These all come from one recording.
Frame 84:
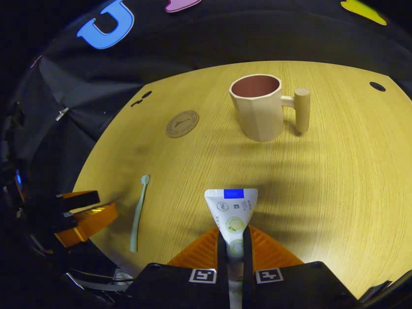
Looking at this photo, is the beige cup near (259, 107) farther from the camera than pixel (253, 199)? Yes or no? Yes.
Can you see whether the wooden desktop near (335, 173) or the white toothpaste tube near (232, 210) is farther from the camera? The wooden desktop.
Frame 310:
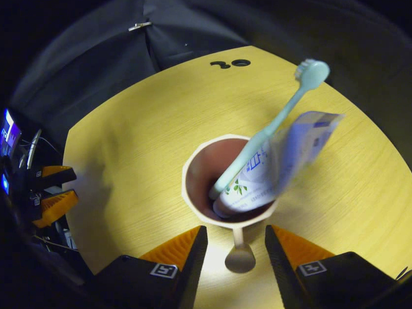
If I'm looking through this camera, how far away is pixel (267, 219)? ~18.7 cm.
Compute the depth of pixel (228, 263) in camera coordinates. ~8.1 cm.
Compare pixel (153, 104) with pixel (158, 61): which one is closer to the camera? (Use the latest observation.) Pixel (153, 104).
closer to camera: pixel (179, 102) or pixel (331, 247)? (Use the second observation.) Pixel (331, 247).
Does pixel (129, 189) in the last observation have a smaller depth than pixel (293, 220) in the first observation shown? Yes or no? No.
